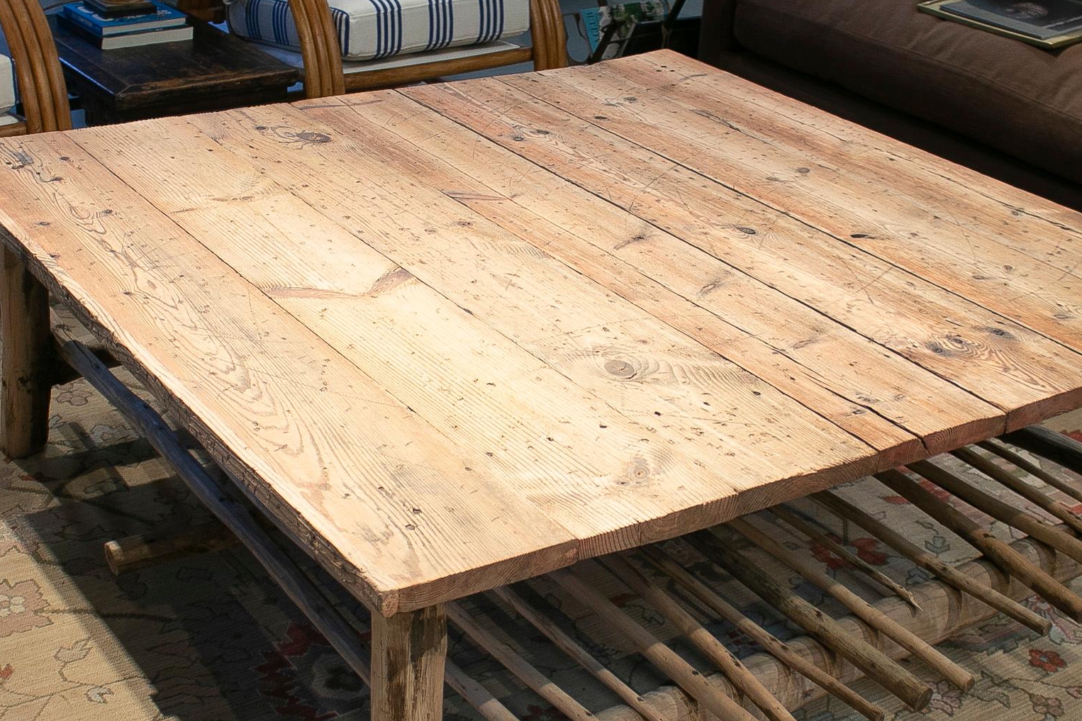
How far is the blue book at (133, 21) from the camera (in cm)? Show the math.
Edges: (59, 15), (186, 15)
True size ≈ 25.5 cm
Apparent size = 186 − 59 = 127 px
Focal length ≈ 1550 px
Distance = focal length × true size / apparent size = 1550 × 25.5 / 127 = 311.2 cm
